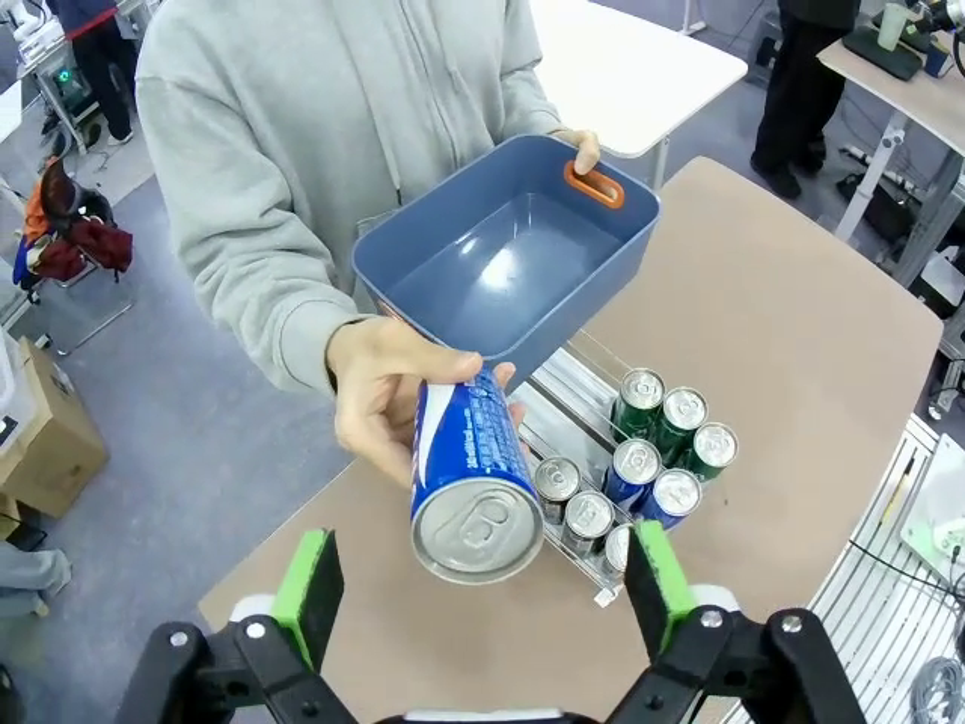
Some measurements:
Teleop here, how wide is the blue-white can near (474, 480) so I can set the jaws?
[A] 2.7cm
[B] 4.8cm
B
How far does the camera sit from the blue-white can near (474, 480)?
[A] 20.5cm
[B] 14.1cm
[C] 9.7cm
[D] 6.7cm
A
